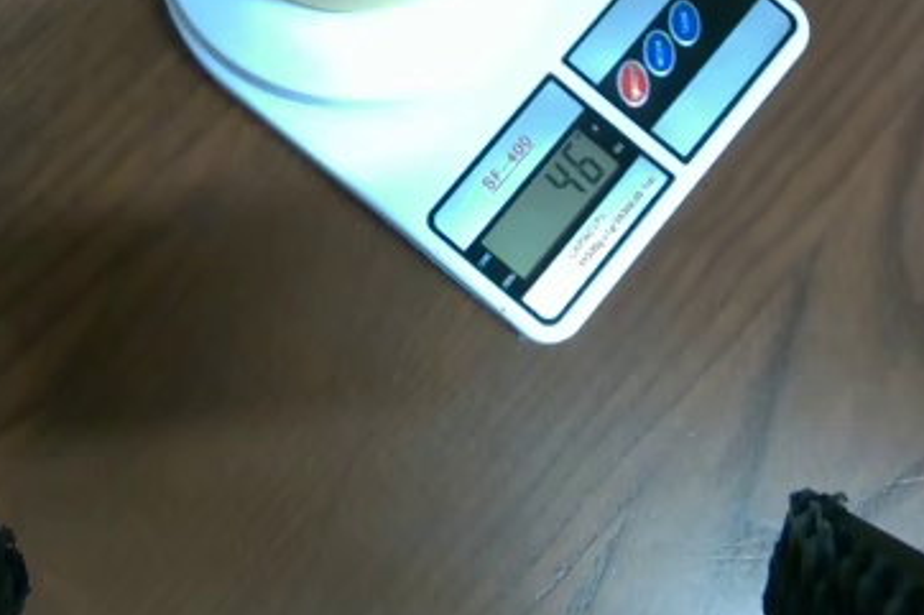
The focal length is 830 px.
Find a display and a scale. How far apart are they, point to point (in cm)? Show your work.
Display: pixel (560, 195), depth ≈ 27.6 cm
Scale: pixel (521, 108), depth ≈ 27.9 cm
Offset across the image ≈ 3.2 cm
Depth offset = 27.9 − 27.6 = 0.3 cm
Distance = √(offset across the image² + depth offset²) = √(3.2² + 0.3²) = 3.2 cm
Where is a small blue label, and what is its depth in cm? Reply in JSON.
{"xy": [685, 16], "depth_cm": 28.6}
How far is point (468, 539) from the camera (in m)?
0.273
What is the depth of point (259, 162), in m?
0.303
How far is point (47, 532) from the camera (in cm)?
28.0
